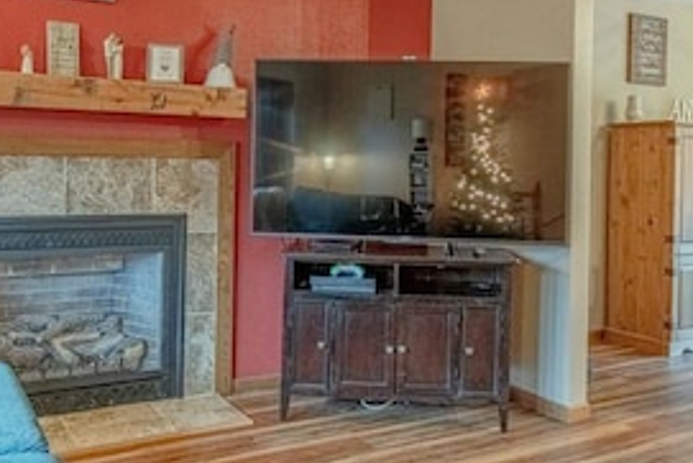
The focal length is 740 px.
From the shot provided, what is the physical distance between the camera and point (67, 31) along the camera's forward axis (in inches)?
122

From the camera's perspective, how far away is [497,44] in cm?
370

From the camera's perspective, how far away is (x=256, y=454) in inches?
117

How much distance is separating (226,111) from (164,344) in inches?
44.7

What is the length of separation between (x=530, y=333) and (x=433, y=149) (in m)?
1.05

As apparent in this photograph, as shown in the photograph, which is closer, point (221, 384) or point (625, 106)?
point (221, 384)

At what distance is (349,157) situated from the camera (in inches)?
132

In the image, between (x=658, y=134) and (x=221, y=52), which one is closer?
(x=221, y=52)

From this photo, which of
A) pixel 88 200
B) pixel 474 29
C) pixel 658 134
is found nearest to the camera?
pixel 88 200

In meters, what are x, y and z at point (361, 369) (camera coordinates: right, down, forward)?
(0.07, 0.59, 3.31)

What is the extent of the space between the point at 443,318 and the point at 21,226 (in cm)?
185

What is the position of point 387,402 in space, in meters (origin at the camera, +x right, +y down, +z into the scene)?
(0.18, 0.75, 3.38)

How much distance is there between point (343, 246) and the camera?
3.74 meters

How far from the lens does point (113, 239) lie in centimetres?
332

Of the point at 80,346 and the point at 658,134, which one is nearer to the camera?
the point at 80,346

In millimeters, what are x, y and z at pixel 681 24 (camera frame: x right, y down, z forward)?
(2430, -1514, 5274)

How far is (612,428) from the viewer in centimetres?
335

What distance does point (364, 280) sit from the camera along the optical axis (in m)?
3.31

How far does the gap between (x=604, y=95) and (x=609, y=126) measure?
220 millimetres

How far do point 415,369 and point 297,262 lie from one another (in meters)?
0.70

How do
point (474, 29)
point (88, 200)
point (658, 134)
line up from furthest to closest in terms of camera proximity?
point (658, 134)
point (474, 29)
point (88, 200)

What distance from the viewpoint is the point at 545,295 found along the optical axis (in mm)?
3540

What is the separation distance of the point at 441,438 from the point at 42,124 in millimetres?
2164
